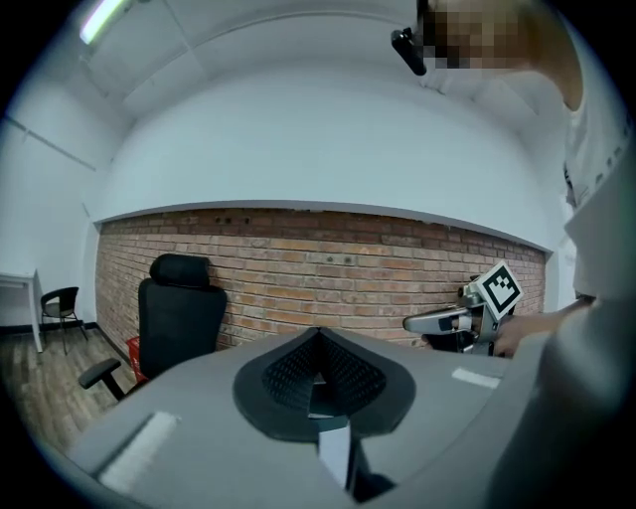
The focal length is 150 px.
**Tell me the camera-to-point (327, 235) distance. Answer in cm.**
Approx. 71 cm

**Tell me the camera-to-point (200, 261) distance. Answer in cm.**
Approx. 65 cm

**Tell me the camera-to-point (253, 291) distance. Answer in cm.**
Approx. 69 cm

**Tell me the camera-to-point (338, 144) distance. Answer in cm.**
Approx. 63 cm

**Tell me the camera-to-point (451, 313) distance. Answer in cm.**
Approx. 17 cm

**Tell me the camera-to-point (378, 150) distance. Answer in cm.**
Approx. 62 cm

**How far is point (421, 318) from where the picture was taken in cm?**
Approx. 20 cm

